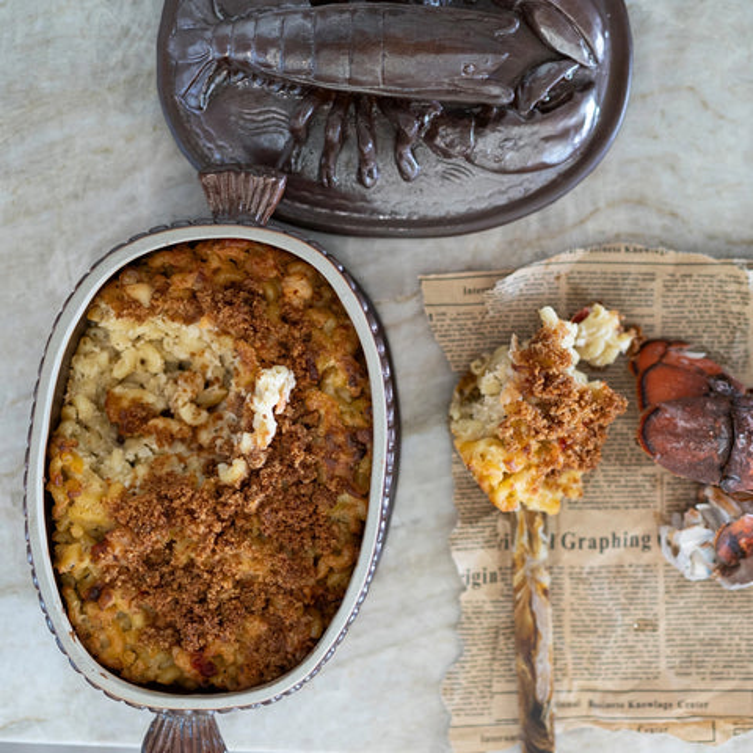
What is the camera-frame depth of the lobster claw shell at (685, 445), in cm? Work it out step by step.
Edge pixels: (638, 436), (732, 436)
True size parallel to the image plane ≈ 5.9 cm
Apparent size = 732 - 638 = 94 px
Focal length ≈ 1340 px
Distance = focal length · true size / apparent size = 1340 · 5.9 / 94 = 84.1 cm
